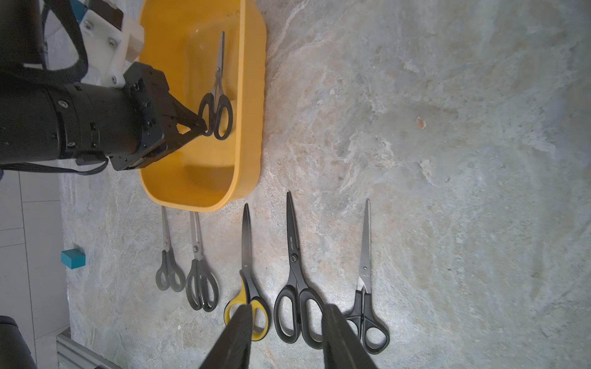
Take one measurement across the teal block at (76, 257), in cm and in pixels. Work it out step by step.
Actual span ≈ 5.6 cm
Edge pixels: (61, 261), (85, 256)
Span in pixels = √((85 − 61)² + (261 − 256)²) = 25 px
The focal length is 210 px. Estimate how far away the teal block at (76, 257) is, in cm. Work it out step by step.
Distance = focal length × actual span / span in pixels = 210 × 5.6 / 25 = 47.0 cm
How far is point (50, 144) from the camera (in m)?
0.16
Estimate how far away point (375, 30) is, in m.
0.21
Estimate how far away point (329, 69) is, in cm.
23.0
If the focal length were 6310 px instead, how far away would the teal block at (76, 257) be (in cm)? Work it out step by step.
Distance = focal length × actual span / span in pixels = 6310 × 5.6 / 25 = 1413.4 cm
